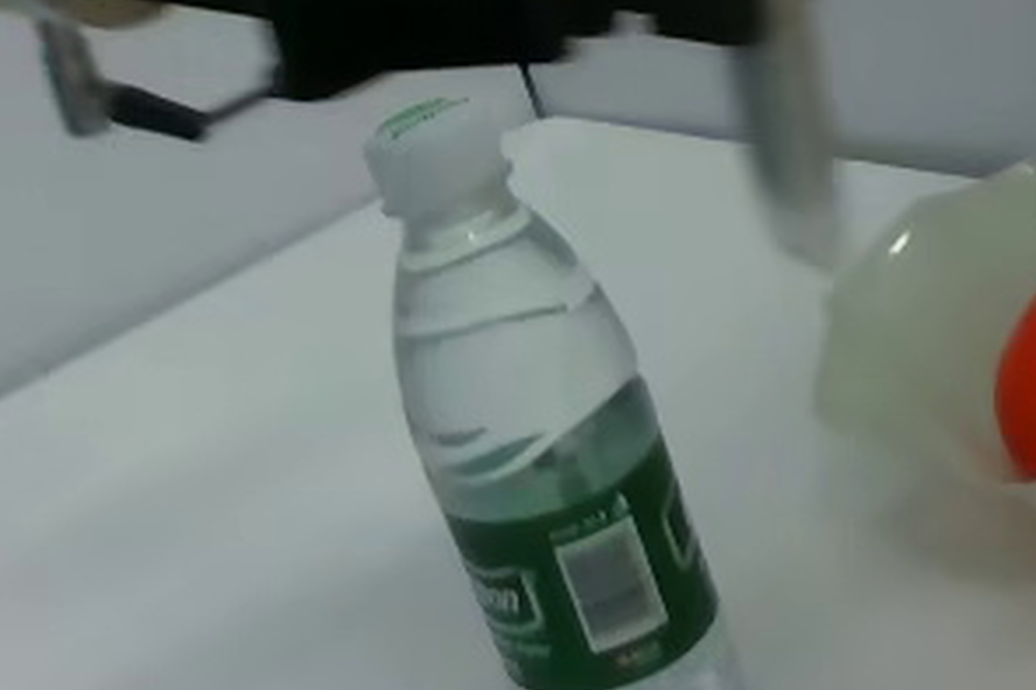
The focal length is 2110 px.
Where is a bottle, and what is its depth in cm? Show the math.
Location: (533, 415)
Edge pixels: (429, 473), (650, 394)
Apparent size = √((650 - 429)² + (473 - 394)²) = 235 px
Real size ≈ 5.8 cm
Depth = focal length · real size / apparent size = 2110 · 5.8 / 235 = 52.1 cm
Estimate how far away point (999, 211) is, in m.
0.672
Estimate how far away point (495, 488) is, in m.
0.515
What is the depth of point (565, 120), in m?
1.081
